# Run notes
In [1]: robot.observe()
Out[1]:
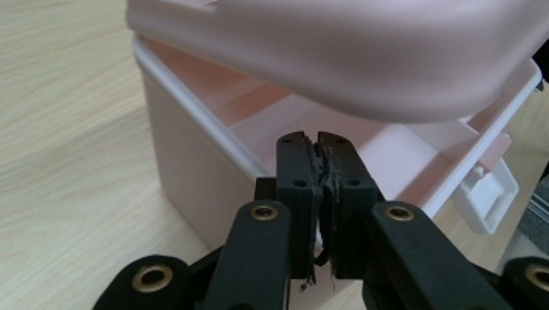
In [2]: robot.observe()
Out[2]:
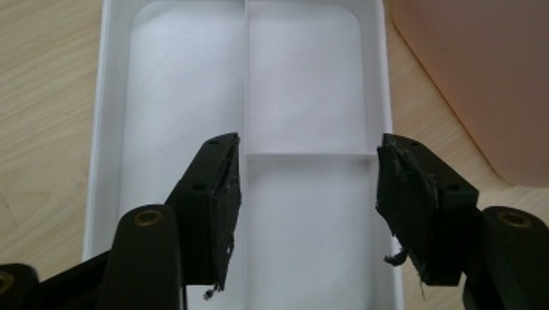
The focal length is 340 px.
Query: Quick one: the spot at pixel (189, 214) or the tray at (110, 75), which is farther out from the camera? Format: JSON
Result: {"estimate": "tray at (110, 75)"}
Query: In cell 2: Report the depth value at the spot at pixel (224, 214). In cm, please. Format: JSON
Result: {"estimate_cm": 8.2}
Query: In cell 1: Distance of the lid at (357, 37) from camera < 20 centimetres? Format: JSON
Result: {"estimate": true}
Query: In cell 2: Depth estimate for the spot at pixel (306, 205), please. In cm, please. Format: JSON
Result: {"estimate_cm": 19.8}
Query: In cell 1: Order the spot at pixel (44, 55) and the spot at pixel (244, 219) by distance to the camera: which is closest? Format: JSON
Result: {"estimate": "spot at pixel (244, 219)"}
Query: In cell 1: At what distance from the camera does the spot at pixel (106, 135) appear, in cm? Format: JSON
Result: {"estimate_cm": 27.6}
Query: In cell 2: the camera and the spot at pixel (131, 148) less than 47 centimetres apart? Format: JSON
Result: {"estimate": true}
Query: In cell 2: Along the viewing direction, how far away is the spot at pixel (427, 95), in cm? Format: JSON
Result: {"estimate_cm": 20.9}
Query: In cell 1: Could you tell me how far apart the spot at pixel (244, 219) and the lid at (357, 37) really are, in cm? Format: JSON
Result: {"estimate_cm": 4.5}
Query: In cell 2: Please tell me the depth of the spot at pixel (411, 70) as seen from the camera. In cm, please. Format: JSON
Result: {"estimate_cm": 21.1}
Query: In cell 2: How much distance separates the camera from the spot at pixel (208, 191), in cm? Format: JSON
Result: {"estimate_cm": 7.5}
